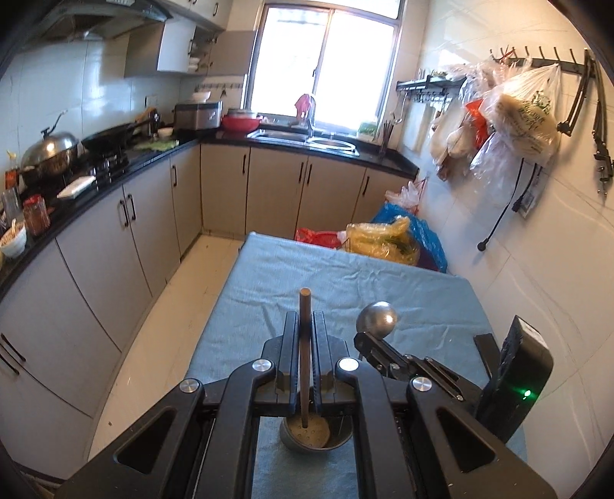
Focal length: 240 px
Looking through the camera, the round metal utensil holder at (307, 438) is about 0.226 m away.
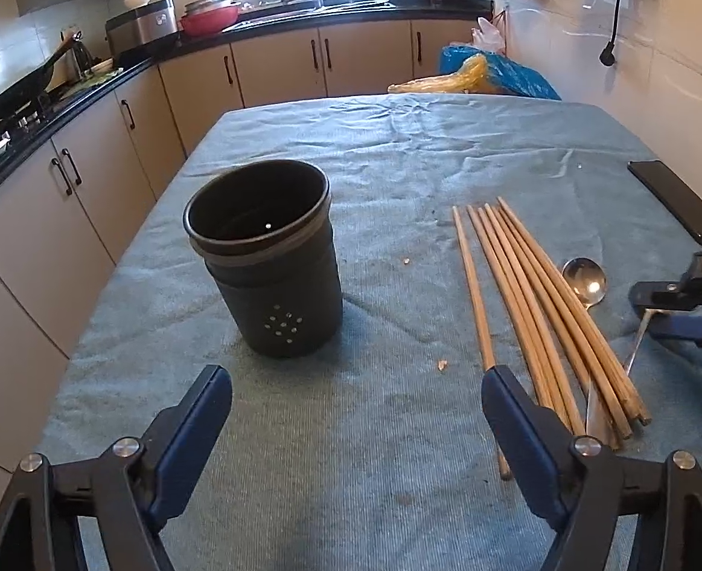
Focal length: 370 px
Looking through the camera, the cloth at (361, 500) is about 0.172 m away.
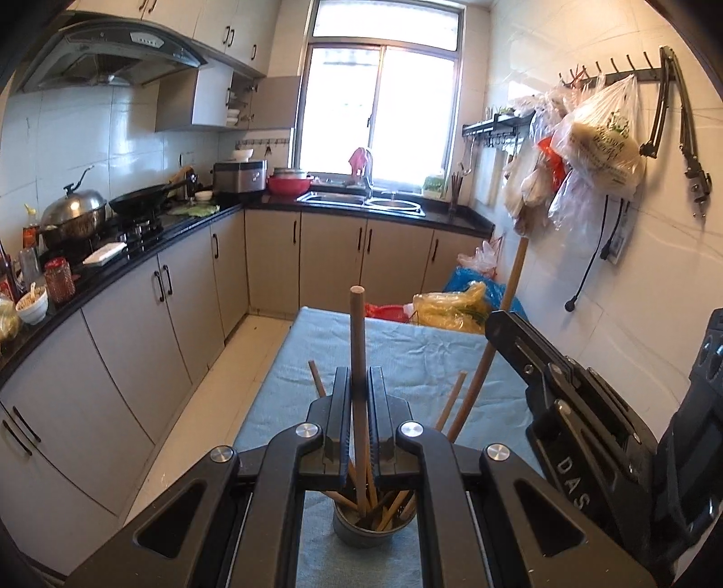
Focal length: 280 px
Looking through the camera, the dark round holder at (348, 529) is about 0.200 m away.
